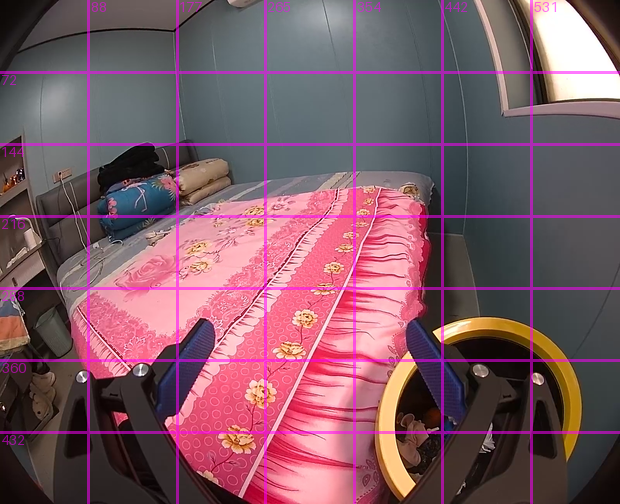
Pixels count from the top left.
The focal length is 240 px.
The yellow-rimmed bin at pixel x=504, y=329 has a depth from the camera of twenty-four centimetres.
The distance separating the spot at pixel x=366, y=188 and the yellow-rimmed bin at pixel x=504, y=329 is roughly eighty-two centimetres.
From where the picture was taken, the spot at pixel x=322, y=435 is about twenty-three centimetres away.
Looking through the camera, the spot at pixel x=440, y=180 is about one hundred forty-five centimetres away.
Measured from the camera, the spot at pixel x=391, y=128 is one hundred forty-three centimetres away.
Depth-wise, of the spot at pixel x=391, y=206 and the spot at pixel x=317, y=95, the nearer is the spot at pixel x=391, y=206.
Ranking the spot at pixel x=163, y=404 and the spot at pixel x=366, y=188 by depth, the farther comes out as the spot at pixel x=366, y=188.
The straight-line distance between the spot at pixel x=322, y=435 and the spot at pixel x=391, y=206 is seventy-five centimetres.
